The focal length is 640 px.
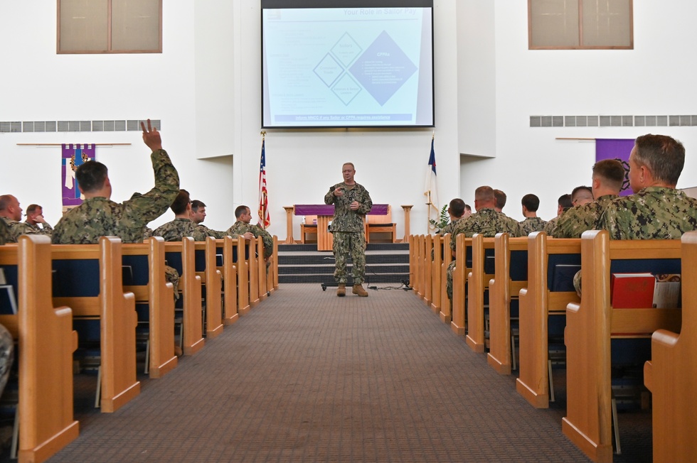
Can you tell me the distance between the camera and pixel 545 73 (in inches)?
495

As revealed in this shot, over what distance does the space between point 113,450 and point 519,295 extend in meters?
1.84

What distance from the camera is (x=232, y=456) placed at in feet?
7.19

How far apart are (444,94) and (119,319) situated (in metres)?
10.2

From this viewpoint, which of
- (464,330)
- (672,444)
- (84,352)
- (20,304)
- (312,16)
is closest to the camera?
(672,444)

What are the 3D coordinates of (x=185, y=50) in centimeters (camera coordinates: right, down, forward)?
(-320, -355, 1263)

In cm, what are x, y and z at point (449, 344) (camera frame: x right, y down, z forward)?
(68, 76, 429)

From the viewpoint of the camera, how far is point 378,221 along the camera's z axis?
11811mm

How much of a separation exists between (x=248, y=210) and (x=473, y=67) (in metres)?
6.92

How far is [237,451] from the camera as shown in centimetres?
225

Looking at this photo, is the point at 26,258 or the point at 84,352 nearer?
the point at 26,258

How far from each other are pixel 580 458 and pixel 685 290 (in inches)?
30.4

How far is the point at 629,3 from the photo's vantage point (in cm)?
1258

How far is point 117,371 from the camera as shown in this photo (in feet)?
9.24

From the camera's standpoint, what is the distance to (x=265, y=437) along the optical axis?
94.3 inches

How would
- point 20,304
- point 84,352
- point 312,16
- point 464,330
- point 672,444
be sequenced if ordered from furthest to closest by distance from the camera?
1. point 312,16
2. point 464,330
3. point 84,352
4. point 20,304
5. point 672,444

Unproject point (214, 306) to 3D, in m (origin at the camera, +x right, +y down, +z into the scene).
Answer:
(-0.99, 0.56, 4.76)

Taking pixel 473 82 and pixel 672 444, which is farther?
pixel 473 82

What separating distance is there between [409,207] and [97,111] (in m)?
6.37

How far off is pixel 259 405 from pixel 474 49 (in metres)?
11.0

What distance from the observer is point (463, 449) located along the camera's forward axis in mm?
2260

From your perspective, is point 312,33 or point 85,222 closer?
point 85,222

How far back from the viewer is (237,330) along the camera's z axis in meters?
5.00
